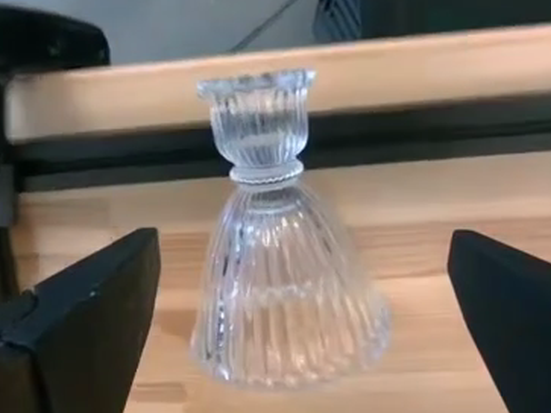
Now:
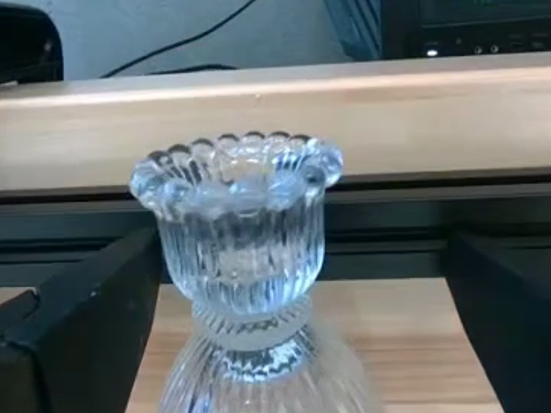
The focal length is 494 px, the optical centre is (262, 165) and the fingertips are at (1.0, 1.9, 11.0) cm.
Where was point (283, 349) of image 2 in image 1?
[285, 193]
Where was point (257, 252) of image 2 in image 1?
[269, 124]
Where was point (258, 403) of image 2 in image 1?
[271, 226]
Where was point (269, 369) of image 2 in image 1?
[277, 206]
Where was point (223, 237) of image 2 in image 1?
[248, 113]
